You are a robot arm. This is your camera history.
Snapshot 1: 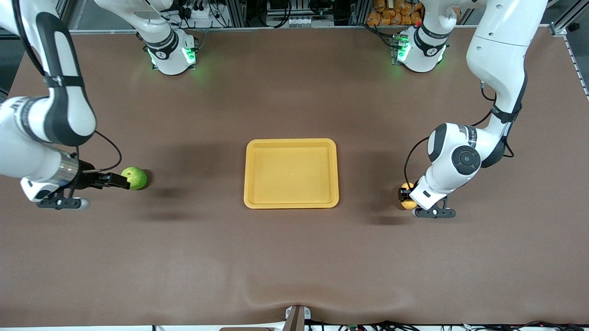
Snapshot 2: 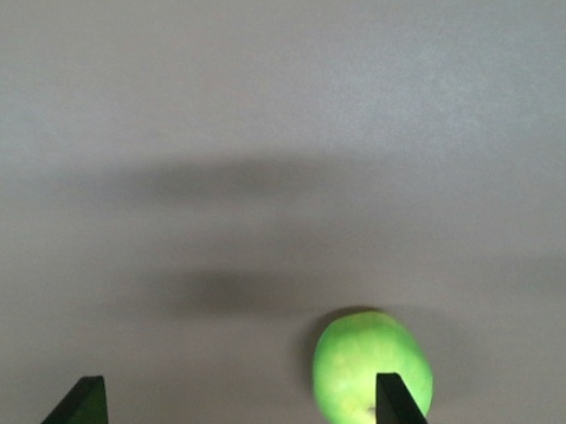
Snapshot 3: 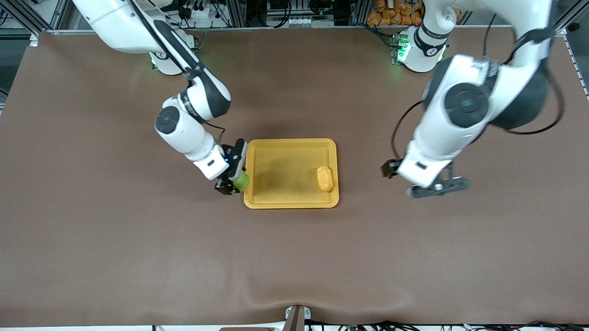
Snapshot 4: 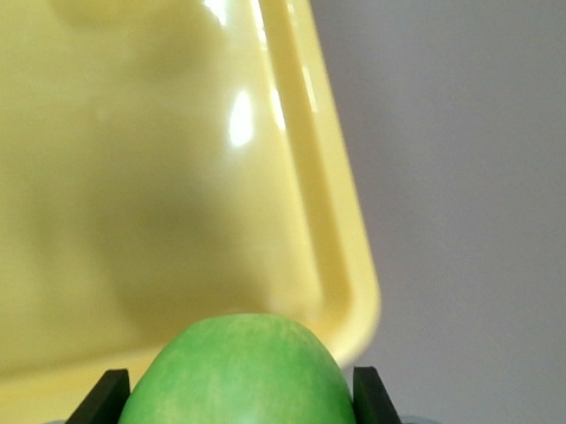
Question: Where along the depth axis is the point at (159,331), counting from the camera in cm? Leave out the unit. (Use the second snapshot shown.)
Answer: 35.5

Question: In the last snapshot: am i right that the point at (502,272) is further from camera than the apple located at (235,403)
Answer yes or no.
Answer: yes

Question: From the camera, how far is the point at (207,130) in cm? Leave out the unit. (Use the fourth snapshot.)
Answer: 27.4

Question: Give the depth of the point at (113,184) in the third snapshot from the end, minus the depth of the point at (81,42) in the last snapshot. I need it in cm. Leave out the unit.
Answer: 6.2

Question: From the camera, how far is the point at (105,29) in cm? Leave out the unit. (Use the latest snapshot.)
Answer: 28.2

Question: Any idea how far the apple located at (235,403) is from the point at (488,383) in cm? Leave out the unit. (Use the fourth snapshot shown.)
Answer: 20.1

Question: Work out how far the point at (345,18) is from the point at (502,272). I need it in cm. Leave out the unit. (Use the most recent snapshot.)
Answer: 19.1

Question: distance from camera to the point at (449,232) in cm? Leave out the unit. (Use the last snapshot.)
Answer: 27.8

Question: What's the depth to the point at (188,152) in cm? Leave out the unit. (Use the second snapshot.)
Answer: 32.9

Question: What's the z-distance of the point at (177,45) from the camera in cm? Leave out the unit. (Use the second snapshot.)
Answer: 31.8

